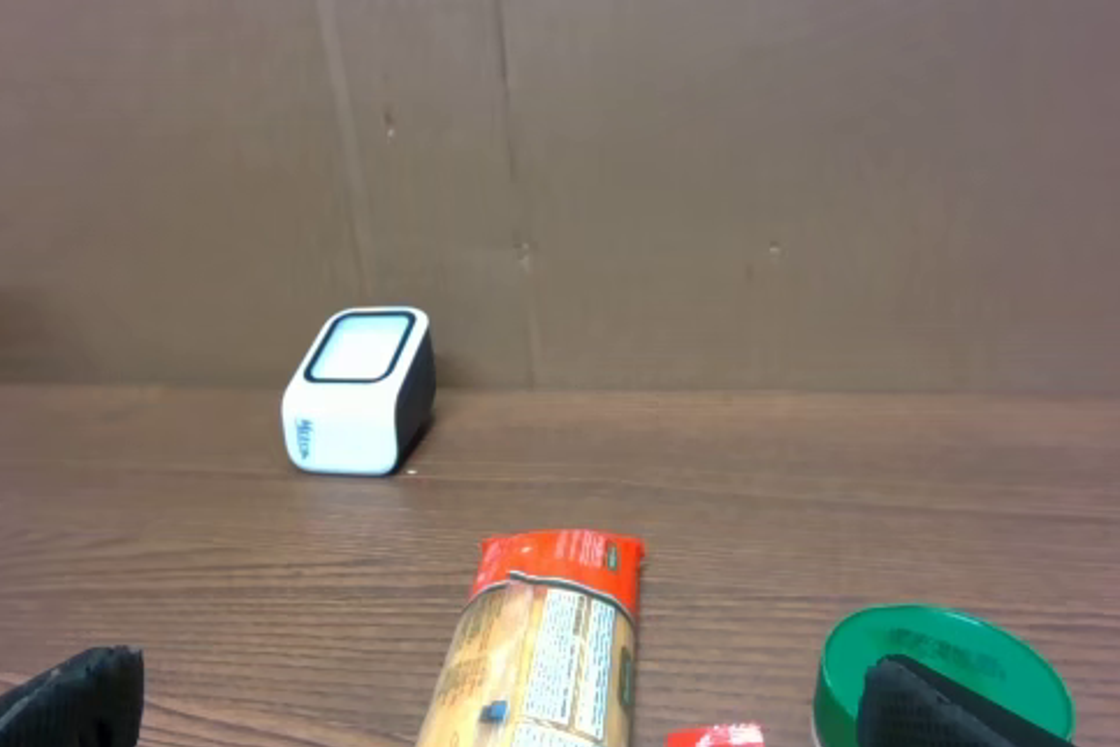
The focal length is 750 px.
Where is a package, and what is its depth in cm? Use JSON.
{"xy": [522, 738], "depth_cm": 27.4}
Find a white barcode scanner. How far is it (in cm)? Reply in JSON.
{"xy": [362, 386], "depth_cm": 53.2}
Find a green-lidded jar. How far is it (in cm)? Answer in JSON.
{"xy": [956, 641], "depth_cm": 23.0}
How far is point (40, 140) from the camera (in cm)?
69.8
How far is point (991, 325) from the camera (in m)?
0.533
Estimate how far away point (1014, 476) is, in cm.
45.5
